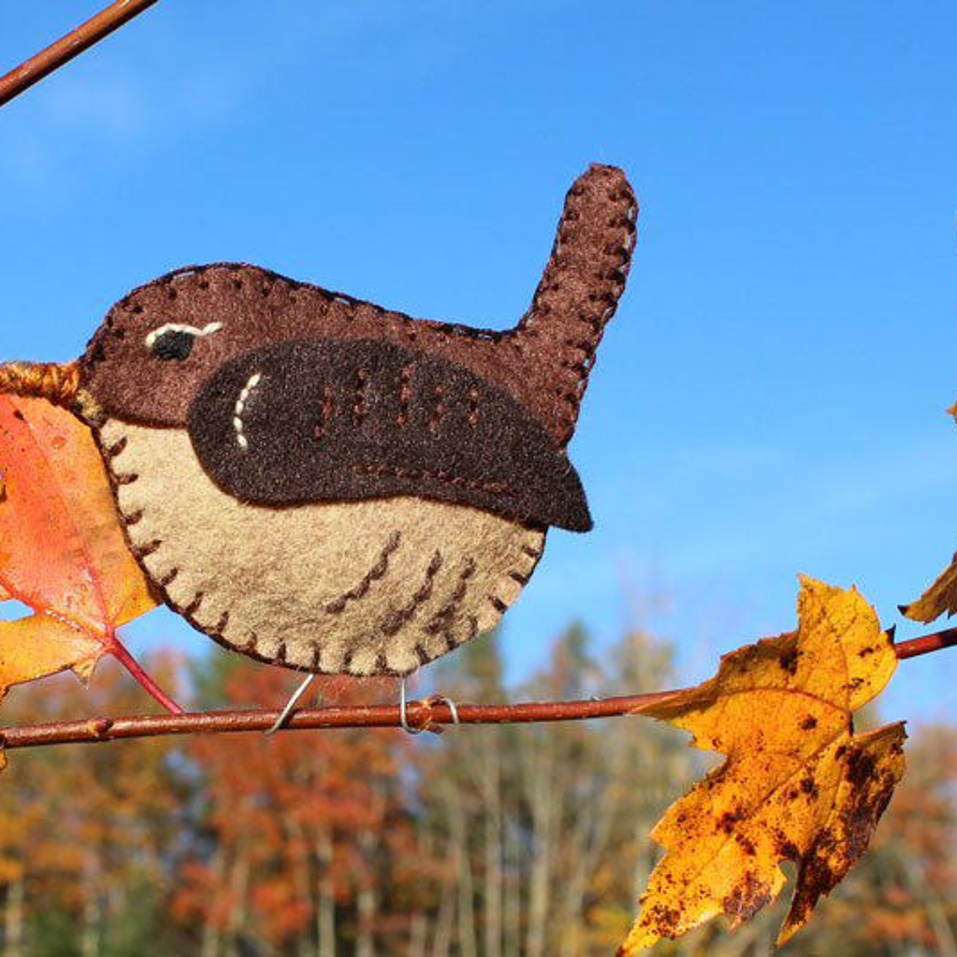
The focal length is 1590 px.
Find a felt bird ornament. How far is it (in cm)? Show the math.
Position in the image: (342, 446)
Edges: (115, 494), (579, 397)
Apparent size = sqrt((579 - 115)^2 + (494 - 397)^2) = 474 px
Real size ≈ 8.0 cm
Distance from the camera = focal length * real size / apparent size = 1590 * 8.0 / 474 = 26.8 cm
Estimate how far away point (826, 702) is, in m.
0.246
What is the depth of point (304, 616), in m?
0.272
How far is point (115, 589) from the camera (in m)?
0.270
